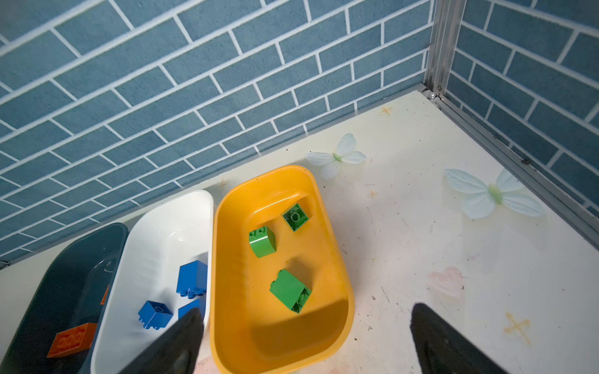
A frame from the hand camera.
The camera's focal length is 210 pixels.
How far do I need to slide sideways to line up with the yellow tub located at (x=275, y=330) (centimetres)?
=> left: 3.6
Along the tool's up/down axis, how far is the yellow tub located at (x=275, y=330) from the gripper's pointing line (centimetres)?
=> down: 18.6
Moving forward 30 centimetres along where it's aimed, does the hand stay short of the yellow tub located at (x=275, y=330)?
=> No
